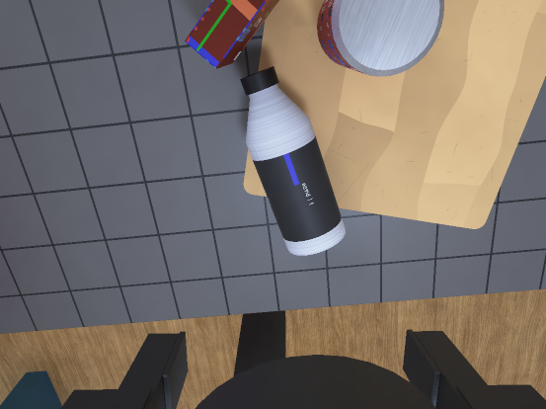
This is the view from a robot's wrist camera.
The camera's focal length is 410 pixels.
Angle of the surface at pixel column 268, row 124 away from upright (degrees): 61 degrees
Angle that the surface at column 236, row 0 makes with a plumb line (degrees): 90 degrees
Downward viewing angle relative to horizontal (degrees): 70 degrees
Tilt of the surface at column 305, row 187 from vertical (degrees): 73 degrees
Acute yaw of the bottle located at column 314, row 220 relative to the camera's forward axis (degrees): 24 degrees
